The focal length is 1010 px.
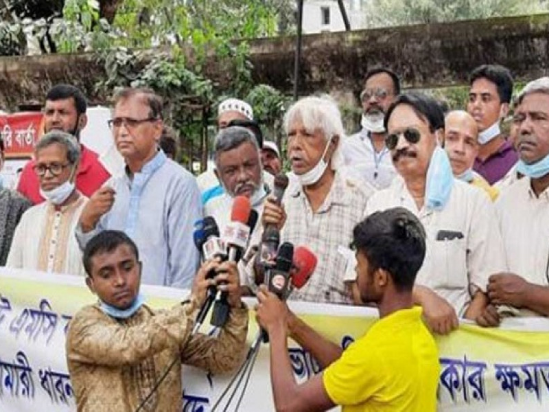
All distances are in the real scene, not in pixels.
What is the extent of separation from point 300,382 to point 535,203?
111cm

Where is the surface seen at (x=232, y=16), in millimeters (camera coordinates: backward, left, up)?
(-10332, 433, 1941)

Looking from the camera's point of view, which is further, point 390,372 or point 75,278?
point 75,278

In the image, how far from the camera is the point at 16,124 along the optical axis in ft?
29.3

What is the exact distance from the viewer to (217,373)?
13.1 ft

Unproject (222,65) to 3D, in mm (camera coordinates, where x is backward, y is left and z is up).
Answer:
(-7582, 390, 1057)

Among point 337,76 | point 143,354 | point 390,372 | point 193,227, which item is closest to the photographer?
point 390,372

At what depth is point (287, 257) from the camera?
3.35m

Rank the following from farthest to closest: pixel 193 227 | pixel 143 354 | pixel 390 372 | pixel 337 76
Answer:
1. pixel 337 76
2. pixel 193 227
3. pixel 143 354
4. pixel 390 372

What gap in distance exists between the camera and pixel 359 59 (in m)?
7.06

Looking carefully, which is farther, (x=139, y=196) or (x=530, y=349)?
(x=139, y=196)

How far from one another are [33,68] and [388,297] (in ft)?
18.7

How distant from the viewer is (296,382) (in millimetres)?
3412

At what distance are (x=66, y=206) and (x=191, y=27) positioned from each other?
5.25m

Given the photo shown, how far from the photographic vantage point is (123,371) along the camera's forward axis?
3716mm

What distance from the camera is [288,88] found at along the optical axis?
7.44 metres

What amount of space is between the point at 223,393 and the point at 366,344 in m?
1.13

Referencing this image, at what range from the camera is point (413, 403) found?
309 cm

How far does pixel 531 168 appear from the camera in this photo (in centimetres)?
356

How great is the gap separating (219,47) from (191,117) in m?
0.87

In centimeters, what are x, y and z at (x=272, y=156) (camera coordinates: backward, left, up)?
(-620, 1, 30)

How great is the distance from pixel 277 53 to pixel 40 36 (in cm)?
371
